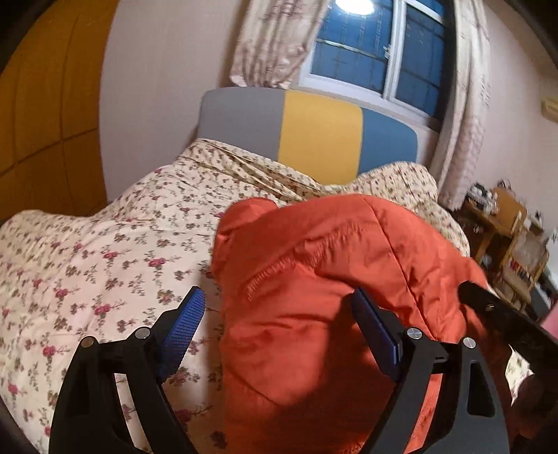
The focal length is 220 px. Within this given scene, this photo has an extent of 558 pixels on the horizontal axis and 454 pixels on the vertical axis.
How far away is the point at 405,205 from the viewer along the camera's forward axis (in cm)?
92.9

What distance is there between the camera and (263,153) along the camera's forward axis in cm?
89.1

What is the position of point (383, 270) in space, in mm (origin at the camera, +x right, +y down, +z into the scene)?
(63, 22, 118)

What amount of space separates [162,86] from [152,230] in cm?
115.3

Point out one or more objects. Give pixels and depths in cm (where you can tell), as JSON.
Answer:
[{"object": "curtained window", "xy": [359, 45]}, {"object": "floral bedspread", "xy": [104, 251], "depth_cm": 29.9}, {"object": "orange puffer jacket", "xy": [324, 286], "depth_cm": 12.1}]

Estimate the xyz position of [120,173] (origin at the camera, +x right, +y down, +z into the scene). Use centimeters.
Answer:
(-118.5, -45.1, 124.5)

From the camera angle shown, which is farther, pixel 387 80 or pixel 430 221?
pixel 387 80

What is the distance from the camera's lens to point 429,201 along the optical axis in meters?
0.885

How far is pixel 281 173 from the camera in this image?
86.3 centimetres

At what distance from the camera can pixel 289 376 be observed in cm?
9.6

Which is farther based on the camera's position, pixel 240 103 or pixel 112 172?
pixel 112 172

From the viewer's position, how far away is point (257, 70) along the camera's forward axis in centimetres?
84.5

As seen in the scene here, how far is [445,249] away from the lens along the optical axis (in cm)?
13.0

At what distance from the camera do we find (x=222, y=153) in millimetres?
859

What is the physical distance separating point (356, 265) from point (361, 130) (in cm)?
99.1

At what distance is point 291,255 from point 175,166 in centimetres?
76.0

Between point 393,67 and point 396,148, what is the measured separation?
25.40 inches

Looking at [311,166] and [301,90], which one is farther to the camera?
[301,90]
